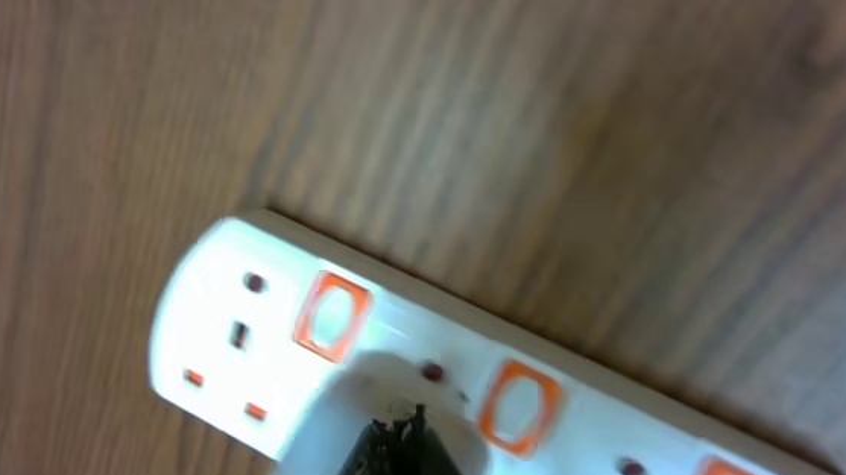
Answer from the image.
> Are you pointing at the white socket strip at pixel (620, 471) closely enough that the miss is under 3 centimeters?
no
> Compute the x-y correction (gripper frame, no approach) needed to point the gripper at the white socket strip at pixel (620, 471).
right 5.2 centimeters; down 2.4 centimeters
